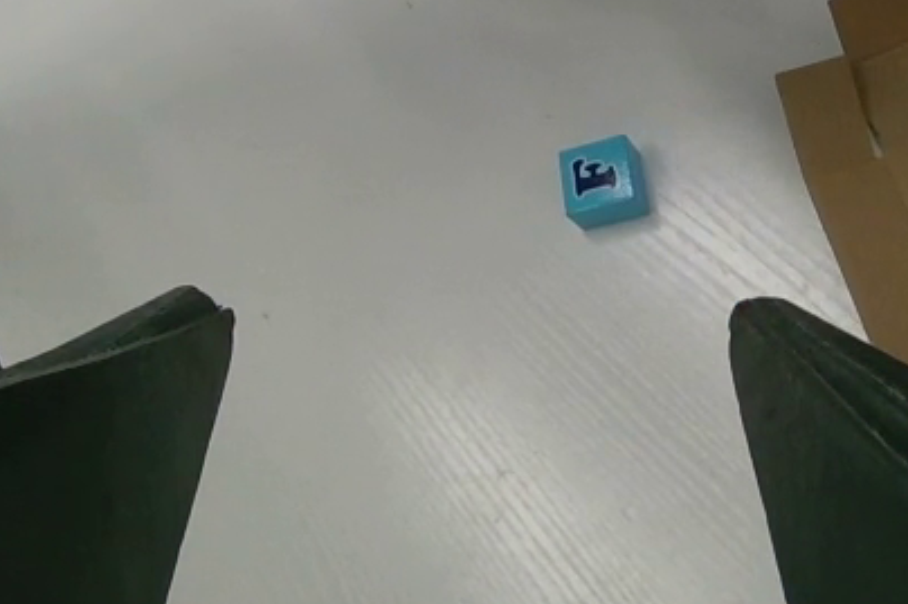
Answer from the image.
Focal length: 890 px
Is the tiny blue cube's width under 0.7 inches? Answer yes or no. No
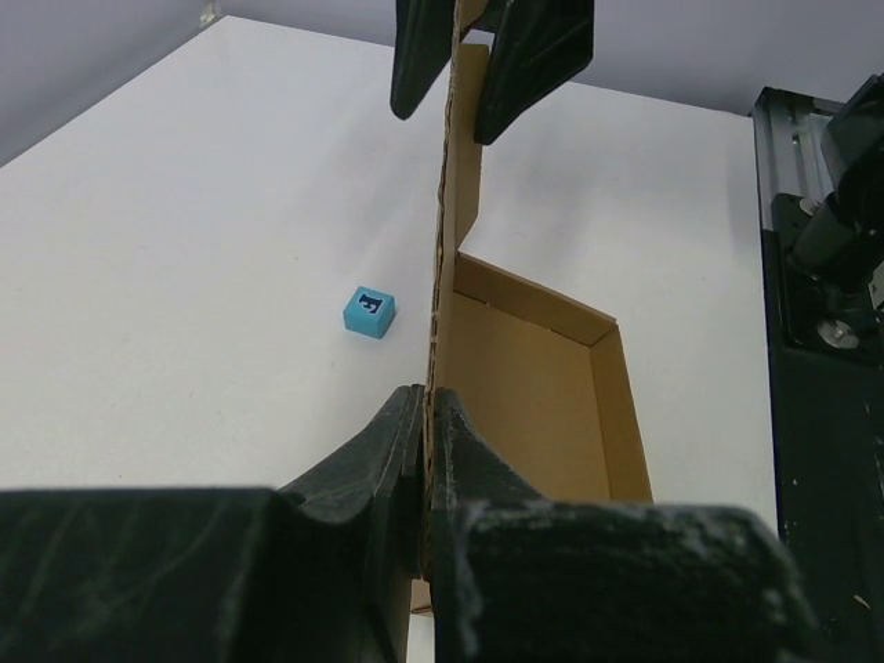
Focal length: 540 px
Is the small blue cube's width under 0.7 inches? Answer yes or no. No
